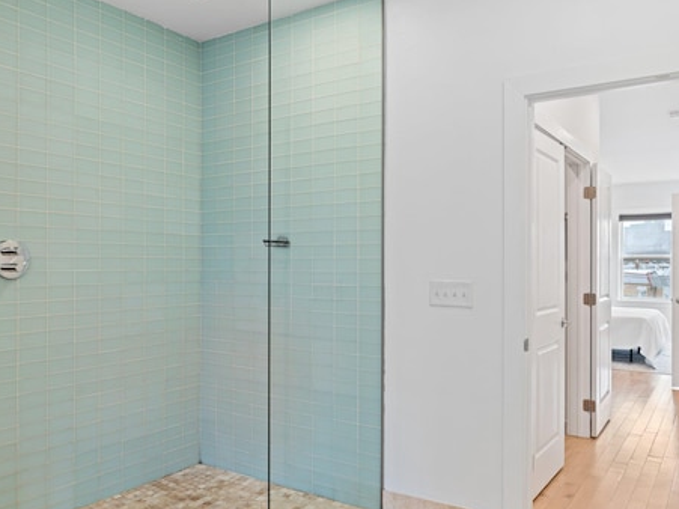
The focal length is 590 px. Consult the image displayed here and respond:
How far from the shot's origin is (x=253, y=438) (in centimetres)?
338

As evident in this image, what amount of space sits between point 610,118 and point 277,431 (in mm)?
4370

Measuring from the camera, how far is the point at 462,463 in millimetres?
2690

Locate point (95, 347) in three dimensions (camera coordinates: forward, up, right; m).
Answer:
(3.09, -0.49, -1.29)

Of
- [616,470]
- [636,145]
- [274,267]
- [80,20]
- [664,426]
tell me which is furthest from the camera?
[636,145]

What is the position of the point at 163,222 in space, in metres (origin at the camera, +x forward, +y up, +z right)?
(3.49, 0.19, -1.05)

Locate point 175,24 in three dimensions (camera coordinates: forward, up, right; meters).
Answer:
(3.45, 1.33, -0.96)

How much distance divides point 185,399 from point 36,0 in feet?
7.53

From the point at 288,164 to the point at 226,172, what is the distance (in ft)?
4.12

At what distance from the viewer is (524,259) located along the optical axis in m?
2.58

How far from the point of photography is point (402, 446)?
2.86 meters

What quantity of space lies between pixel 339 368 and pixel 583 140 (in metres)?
2.64

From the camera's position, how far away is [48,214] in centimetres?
288

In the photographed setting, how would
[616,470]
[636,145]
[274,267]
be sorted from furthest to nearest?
1. [636,145]
2. [616,470]
3. [274,267]

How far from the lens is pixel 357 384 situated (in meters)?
2.78

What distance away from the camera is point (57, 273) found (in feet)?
9.57

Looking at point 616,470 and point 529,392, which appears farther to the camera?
point 616,470

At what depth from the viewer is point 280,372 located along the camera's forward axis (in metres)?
2.45

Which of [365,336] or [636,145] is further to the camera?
[636,145]

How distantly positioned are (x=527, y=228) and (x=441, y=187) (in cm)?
43

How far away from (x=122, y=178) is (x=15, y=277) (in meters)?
0.82

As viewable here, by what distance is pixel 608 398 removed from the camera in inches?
190

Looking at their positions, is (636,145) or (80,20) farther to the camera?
(636,145)
